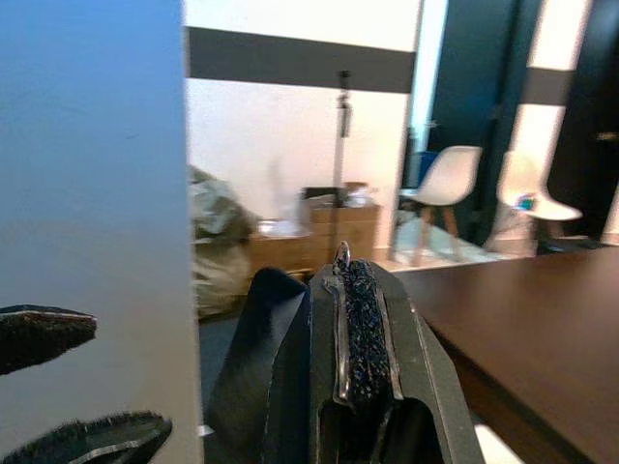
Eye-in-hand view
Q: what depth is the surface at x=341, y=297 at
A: 8.1 centimeters, roughly.
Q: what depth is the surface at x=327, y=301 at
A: 8.1 centimeters, roughly.
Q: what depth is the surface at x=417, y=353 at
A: 7.1 centimeters, roughly.
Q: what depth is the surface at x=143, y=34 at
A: 27.3 centimeters, roughly.
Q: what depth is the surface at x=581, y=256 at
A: 87.9 centimeters, roughly.
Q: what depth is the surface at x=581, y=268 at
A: 83.5 centimeters, roughly.
